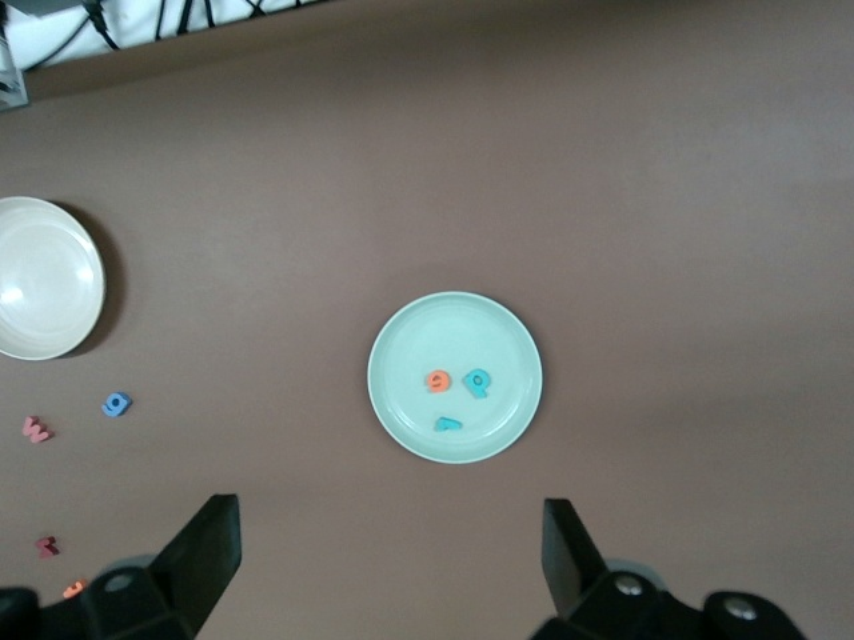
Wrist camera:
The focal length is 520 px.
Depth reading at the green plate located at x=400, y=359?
61.2 cm

